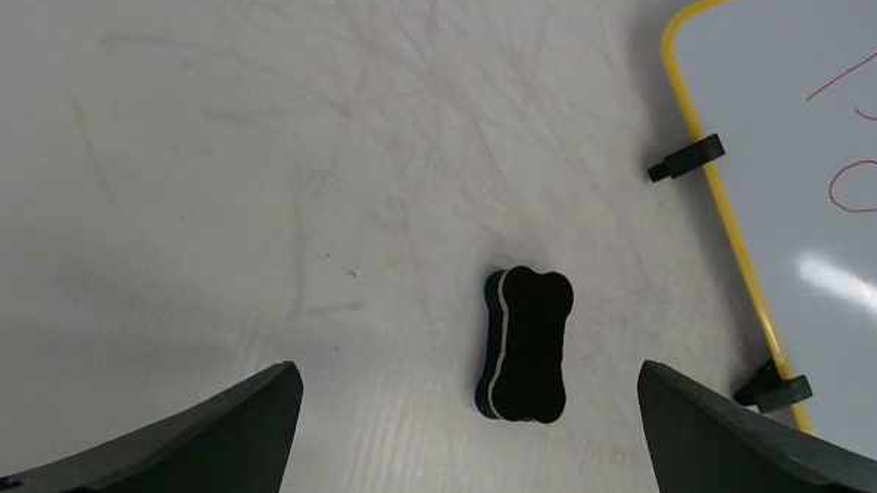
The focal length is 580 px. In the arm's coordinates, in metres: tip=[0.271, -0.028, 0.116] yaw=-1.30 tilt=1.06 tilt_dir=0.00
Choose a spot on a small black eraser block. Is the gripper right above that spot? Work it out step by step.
Small black eraser block: at (521, 387)
Spot straight below the gripper: (357, 374)
Gap right in the picture ~ 0.071 m
Gap up in the picture ~ -0.005 m
Picture right, in the arm's axes = (cos(yaw), sin(yaw)) = (cos(-1.30), sin(-1.30)) = (0.267, -0.964)
Picture up, in the arm's axes = (-sin(yaw), cos(yaw)) = (0.964, 0.267)
Move = gap right * picture right + gap up * picture up = 0.071 * (0.267, -0.964) + (-0.005) * (0.964, 0.267) = (0.014, -0.070) m
Goal = tip + move = (0.271, -0.028) + (0.014, -0.070) = (0.285, -0.098) m
Length of the move = sqrt(0.014**2 + (-0.070)**2) = 0.071 m
Lined up (within 0.02 m)? 0.071 >= 0.02, so no
